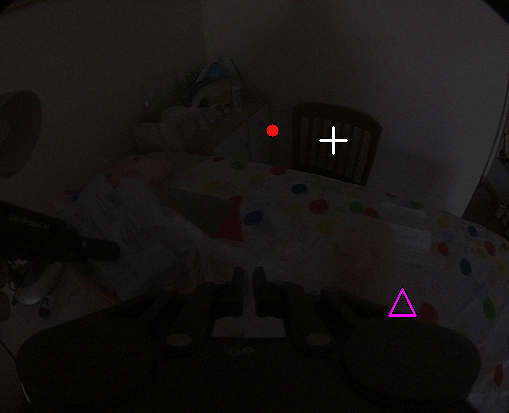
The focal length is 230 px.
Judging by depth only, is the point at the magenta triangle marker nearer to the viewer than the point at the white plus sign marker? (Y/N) Y
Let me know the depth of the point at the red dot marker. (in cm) 123.0 cm
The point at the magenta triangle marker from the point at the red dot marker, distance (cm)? 110.7 cm
